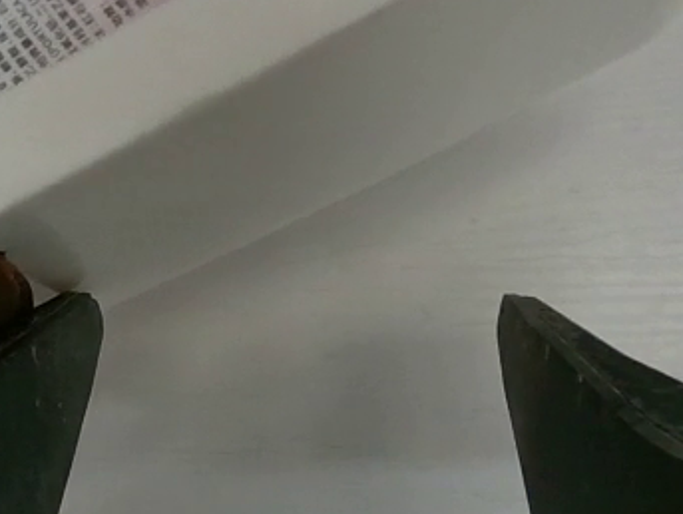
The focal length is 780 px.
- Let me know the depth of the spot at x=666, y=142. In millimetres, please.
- 222 mm
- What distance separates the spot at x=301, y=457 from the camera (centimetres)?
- 23.0 cm
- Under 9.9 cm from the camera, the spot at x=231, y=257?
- No
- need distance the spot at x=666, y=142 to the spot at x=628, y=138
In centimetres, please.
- 1.0 cm
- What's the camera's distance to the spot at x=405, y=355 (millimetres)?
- 228 mm
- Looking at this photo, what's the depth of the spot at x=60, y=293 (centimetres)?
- 14.1 cm
